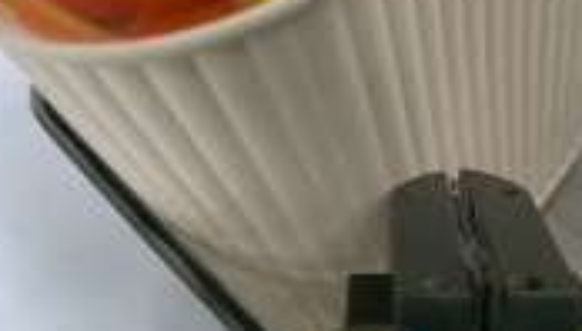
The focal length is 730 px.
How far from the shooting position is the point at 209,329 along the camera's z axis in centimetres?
17.9

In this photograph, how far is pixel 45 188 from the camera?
0.21 meters

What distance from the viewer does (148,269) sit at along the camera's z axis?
19.0 centimetres

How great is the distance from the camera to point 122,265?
0.632 ft

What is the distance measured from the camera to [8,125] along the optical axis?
225mm

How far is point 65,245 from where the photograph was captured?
0.656 ft
